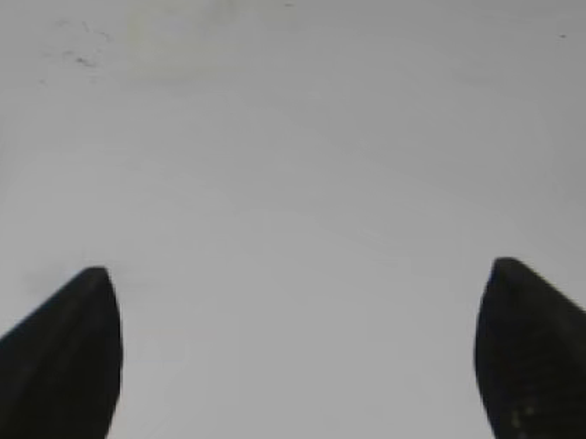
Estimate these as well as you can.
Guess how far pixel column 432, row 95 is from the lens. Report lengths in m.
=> Estimated at 0.438 m.
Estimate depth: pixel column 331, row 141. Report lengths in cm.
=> About 41.0 cm from the camera.
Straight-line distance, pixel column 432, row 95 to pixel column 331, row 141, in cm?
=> Somewhere around 8.0 cm.
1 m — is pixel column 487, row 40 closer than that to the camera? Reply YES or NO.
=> YES
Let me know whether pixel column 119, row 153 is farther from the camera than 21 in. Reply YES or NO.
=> NO
